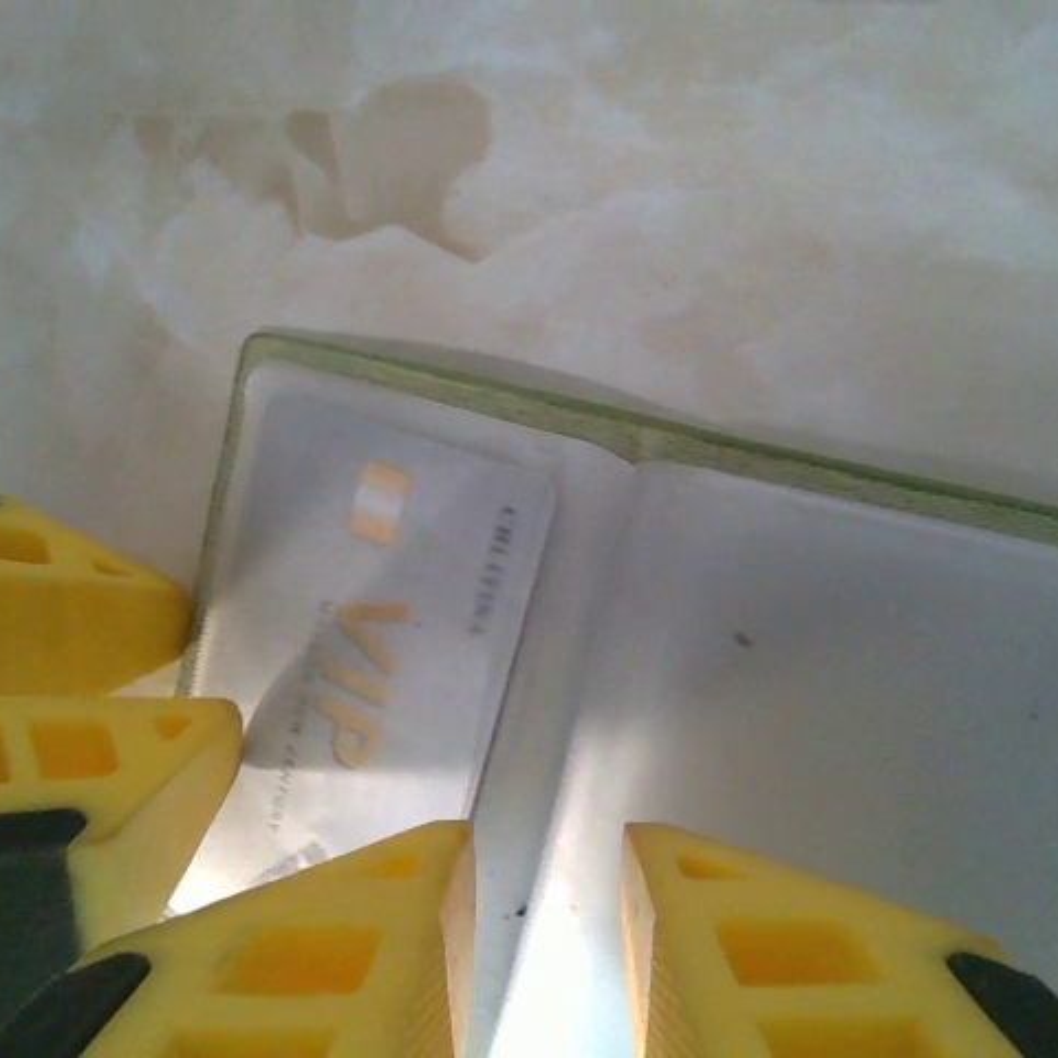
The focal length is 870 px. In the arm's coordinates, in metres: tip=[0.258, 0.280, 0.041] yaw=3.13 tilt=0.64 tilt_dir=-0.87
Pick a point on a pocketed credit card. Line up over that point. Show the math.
Pocketed credit card: at (375, 560)
Spot straight below the gripper: (639, 798)
Offset right in the image ≈ -0.042 m
Offset up in the image ≈ 0.033 m
Image right, in the arm's axes = (cos(yaw), sin(yaw)) = (cos(3.13), sin(3.13)) = (-1.000, 0.012)
Image up, in the arm's axes = (-sin(yaw), cos(yaw)) = (-0.012, -1.000)
Move = offset right × image right + offset up × image up = -0.042 × (-1.000, 0.012) + 0.033 × (-0.012, -1.000) = (0.042, -0.034) m
Goal = tip + move = (0.258, 0.280) + (0.042, -0.034) = (0.300, 0.246) m
Length of the move = √(0.042² + (-0.034)²) = 0.054 m
Lined up to begin with (within 0.02 m)? 0.054 ≥ 0.02, so no
